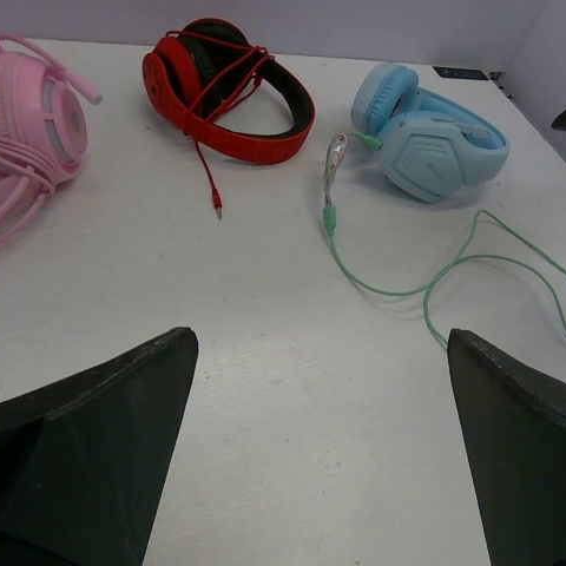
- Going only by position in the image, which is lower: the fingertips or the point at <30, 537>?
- the point at <30, 537>
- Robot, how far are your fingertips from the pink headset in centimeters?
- ~33.7 cm
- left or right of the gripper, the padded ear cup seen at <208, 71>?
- left
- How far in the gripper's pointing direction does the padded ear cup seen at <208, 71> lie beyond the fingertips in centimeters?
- ~38.4 cm
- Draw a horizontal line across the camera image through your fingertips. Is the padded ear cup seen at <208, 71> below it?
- no
